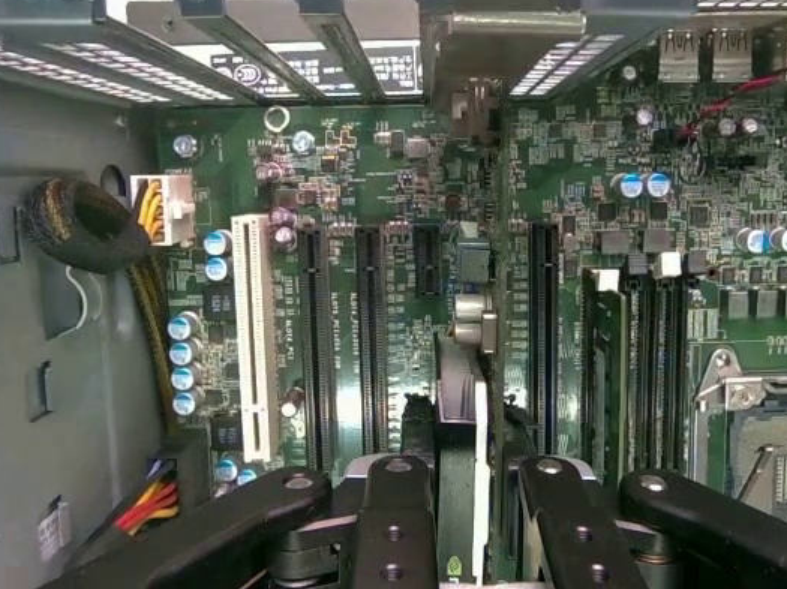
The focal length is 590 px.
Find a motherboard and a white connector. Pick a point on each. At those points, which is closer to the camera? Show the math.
Motherboard: pixel (661, 298), depth ≈ 21.1 cm
White connector: pixel (177, 209), depth ≈ 19.0 cm
Comparison: 19.0 < 21.1
Closer: white connector
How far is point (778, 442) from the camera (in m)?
0.22
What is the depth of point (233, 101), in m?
0.20
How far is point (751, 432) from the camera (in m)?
0.22
